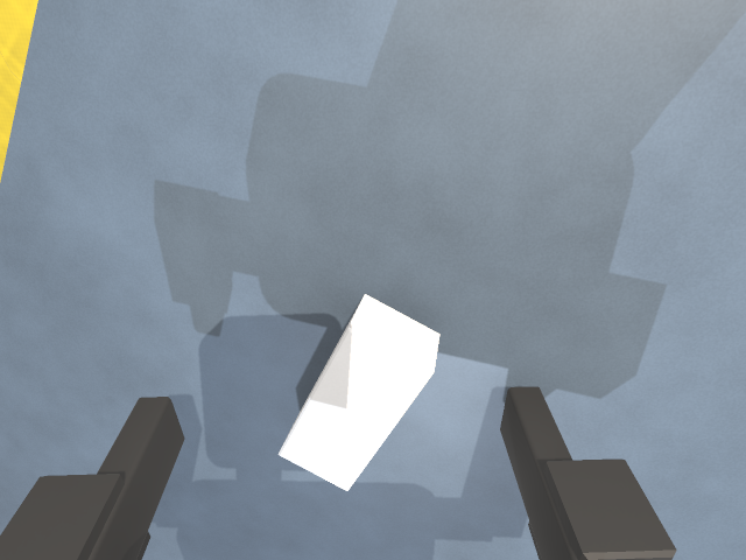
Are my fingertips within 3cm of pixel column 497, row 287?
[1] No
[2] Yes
1
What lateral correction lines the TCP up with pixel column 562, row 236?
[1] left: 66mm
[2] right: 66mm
2
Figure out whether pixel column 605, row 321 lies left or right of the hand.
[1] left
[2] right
2
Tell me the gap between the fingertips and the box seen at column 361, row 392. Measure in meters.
0.013m
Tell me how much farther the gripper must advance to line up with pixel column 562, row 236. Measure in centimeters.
1.2cm
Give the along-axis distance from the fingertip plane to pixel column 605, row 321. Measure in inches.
0.2in
